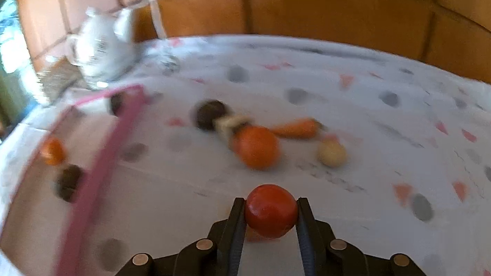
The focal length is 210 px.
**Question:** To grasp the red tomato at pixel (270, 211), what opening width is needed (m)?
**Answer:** 0.027

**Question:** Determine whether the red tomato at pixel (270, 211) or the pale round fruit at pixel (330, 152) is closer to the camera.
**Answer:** red tomato

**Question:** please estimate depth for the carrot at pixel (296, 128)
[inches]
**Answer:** 8.6

